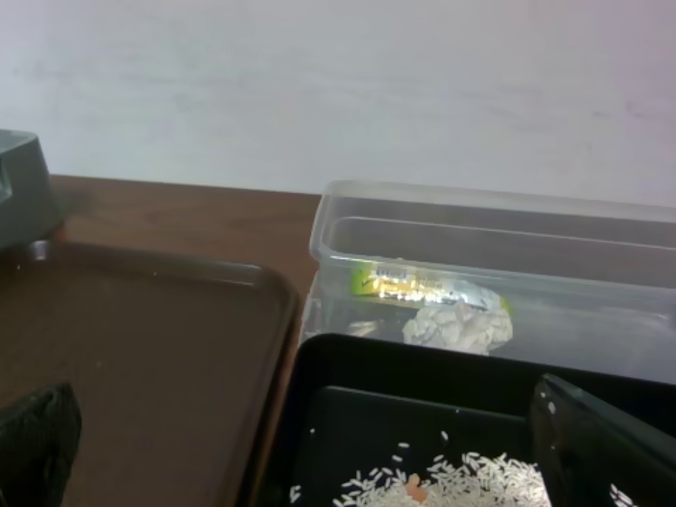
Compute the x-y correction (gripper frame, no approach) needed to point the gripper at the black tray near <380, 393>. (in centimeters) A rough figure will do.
right 6; down 15
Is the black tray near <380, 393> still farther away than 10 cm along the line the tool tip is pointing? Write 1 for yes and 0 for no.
1
